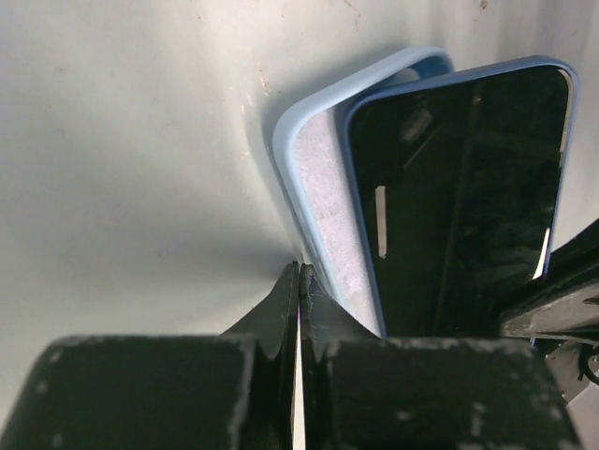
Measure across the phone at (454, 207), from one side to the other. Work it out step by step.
True size ≈ 7.5 cm
Edge pixels: (361, 226), (559, 186)
Size in the image = √((559 − 361)² + (226 − 186)²) = 202 px
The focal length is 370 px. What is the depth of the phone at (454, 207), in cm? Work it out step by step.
Depth = focal length × true size / size in the image = 370 × 7.5 / 202 = 13.7 cm
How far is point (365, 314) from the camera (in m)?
0.183
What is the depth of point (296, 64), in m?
0.125
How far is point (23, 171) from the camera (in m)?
0.098
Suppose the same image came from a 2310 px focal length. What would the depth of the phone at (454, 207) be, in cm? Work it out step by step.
Depth = focal length × true size / size in the image = 2310 × 7.5 / 202 = 85.8 cm
